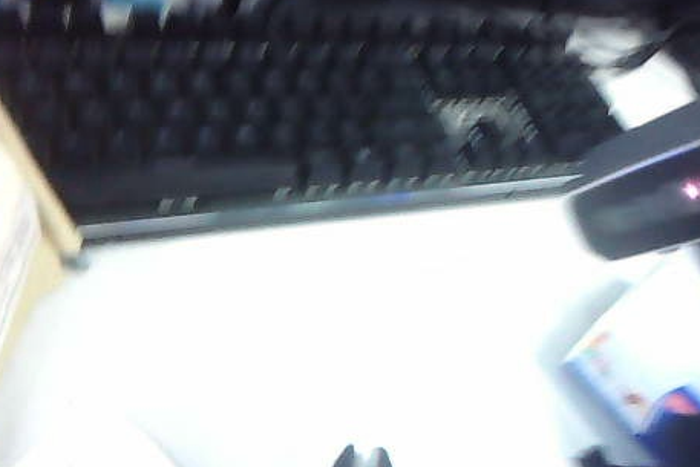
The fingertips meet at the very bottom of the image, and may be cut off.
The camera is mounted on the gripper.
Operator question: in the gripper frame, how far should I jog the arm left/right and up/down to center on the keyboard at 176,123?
left by 12.0 cm; down by 6.4 cm
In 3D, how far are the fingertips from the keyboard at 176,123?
about 28.3 cm
